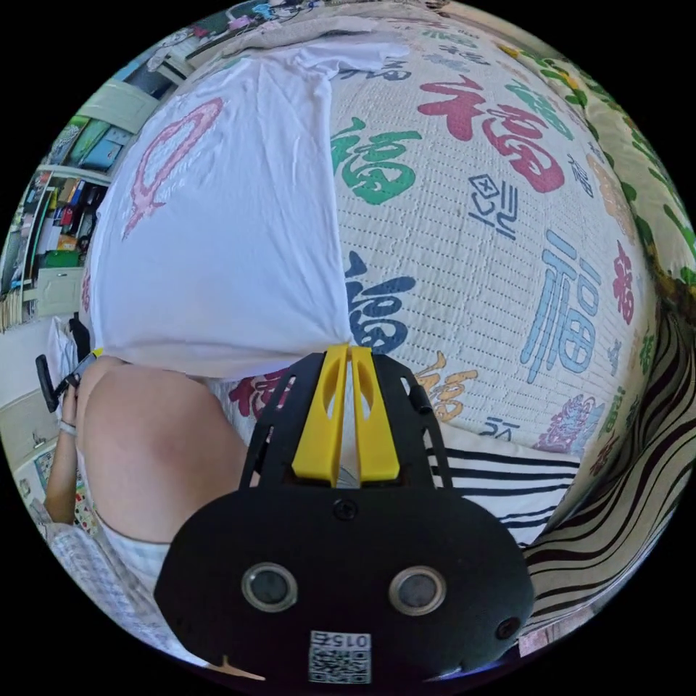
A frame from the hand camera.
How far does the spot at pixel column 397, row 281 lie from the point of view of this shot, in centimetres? Approximately 15.1 cm
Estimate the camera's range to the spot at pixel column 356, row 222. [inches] Approximately 5.7 in
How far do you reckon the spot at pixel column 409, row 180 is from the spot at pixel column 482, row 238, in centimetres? Approximately 7.7 cm
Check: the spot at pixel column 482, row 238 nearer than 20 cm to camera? Yes
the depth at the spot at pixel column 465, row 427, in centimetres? Approximately 17.1 cm
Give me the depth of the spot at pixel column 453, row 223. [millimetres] Approximately 134 mm
